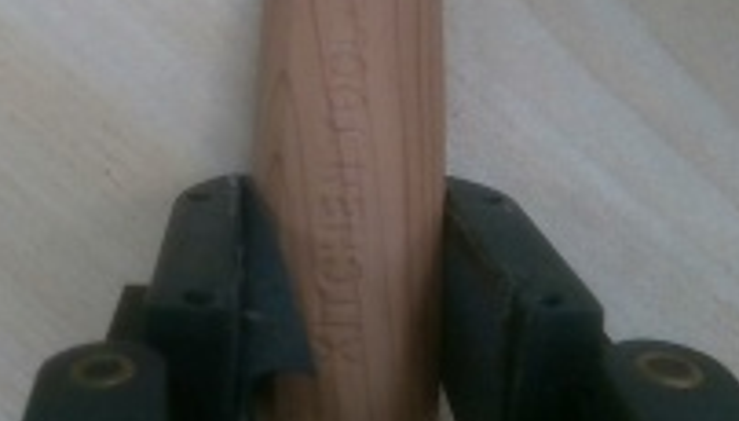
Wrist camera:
Q1. How far from the camera would you say the point at column 151, row 173 is?
A: 49 cm B: 23 cm C: 5 cm D: 11 cm
A1. D

Q2. Tell me the distance from the viewpoint to the point at column 385, row 382.
A: 17 cm B: 8 cm
A2. B

Q3. I want to know how far the point at column 360, row 115 is from the camera.
A: 4 cm B: 9 cm
A3. B

Q4. Can you tell how far the point at column 246, row 166 is from the camera?
A: 1 cm B: 3 cm C: 6 cm D: 11 cm
A4. D

Q5. I want to know how far the point at column 118, row 104 is from the camera.
A: 11 cm B: 4 cm C: 7 cm
A5. A

Q6. farther from camera: the point at column 682, row 217 than the point at column 298, row 129?
A: Yes B: No
A6. A

